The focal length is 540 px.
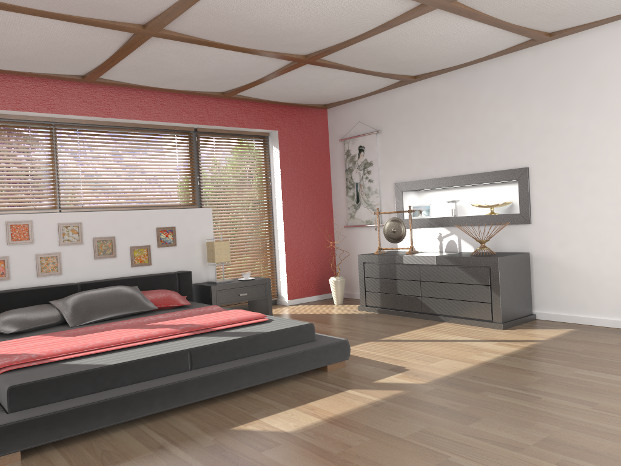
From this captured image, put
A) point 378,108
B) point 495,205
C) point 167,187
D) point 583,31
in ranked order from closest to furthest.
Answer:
point 583,31 < point 495,205 < point 167,187 < point 378,108

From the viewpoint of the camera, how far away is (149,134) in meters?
5.62

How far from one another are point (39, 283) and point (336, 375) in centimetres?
285

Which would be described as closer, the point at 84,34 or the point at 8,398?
the point at 8,398

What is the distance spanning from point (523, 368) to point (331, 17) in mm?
2570

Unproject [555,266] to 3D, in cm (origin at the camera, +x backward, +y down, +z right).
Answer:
(-470, 29, 214)

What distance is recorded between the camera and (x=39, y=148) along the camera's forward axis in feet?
16.2

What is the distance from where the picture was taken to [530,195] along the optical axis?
484cm

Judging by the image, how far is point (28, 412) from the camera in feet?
8.15

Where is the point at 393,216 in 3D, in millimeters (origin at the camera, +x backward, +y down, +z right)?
(-6135, -190, 951)

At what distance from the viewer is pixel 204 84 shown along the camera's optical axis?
197 inches

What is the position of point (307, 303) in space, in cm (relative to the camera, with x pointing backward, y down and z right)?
(-658, 86, -3)

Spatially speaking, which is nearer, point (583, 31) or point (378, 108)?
point (583, 31)

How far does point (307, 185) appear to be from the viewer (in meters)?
6.70

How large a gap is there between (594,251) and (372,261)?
208cm

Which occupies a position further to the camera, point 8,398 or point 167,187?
point 167,187

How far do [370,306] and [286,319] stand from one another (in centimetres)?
209

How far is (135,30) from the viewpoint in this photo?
365 centimetres

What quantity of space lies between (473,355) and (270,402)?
5.07ft

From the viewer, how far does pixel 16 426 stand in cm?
238

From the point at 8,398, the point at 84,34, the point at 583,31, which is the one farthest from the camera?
the point at 583,31

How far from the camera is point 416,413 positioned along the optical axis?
2.71 metres

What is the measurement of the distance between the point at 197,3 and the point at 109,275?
2792 mm
